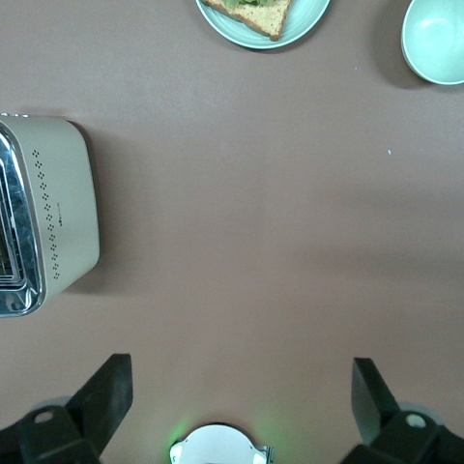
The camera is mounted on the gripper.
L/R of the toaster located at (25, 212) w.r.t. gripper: left
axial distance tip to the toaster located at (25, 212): 276 millimeters
